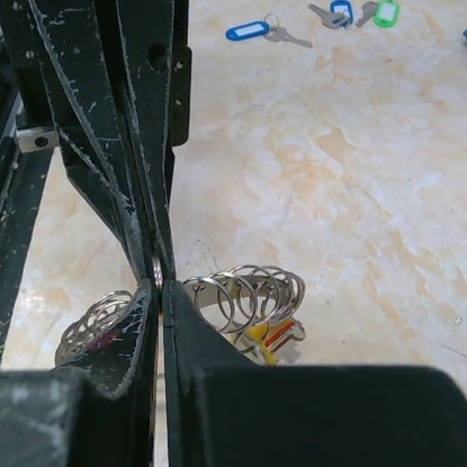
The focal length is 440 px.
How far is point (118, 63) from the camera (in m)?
0.153
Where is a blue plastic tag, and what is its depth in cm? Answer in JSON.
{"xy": [252, 29], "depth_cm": 47.1}
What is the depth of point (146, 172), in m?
0.151
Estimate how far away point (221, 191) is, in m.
0.348
